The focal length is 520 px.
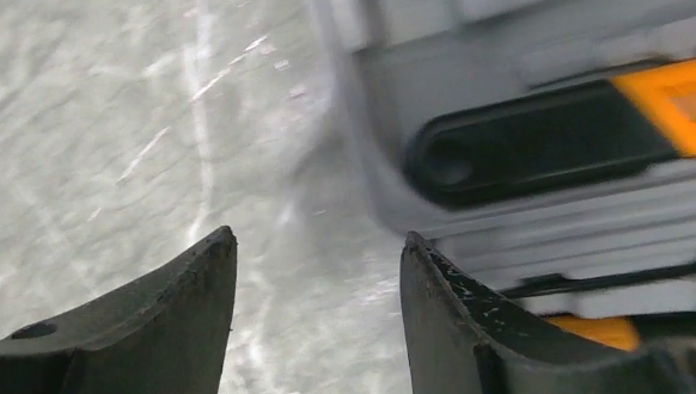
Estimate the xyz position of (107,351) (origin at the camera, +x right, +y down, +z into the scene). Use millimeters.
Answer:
(-32, 20, 67)

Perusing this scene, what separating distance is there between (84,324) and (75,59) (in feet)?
0.431

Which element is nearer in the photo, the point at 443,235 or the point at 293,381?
the point at 443,235

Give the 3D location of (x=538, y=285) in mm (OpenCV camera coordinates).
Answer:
(56, 26, 153)

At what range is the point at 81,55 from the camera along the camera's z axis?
0.176 metres

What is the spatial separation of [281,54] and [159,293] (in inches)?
3.75

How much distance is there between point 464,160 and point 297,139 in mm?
58

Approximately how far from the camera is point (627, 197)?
139mm

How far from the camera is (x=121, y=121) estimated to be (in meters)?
0.182

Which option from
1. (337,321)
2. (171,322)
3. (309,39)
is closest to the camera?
(171,322)

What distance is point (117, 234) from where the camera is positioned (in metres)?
0.198

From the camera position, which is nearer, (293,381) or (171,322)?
(171,322)

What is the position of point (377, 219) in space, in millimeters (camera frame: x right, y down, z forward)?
(9, 7, 161)

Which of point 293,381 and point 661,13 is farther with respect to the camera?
point 293,381

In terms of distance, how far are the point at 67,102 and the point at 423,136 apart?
129mm

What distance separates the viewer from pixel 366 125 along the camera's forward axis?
158 millimetres

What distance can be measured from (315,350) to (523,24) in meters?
0.135

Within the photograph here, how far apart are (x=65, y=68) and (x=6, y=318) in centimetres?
11.8

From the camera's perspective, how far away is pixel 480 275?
15.5 cm

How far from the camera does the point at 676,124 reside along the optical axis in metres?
0.131

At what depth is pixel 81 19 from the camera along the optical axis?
0.563 ft

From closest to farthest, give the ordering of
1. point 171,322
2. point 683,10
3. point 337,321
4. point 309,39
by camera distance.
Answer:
point 171,322, point 683,10, point 309,39, point 337,321

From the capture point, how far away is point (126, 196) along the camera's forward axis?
191 mm
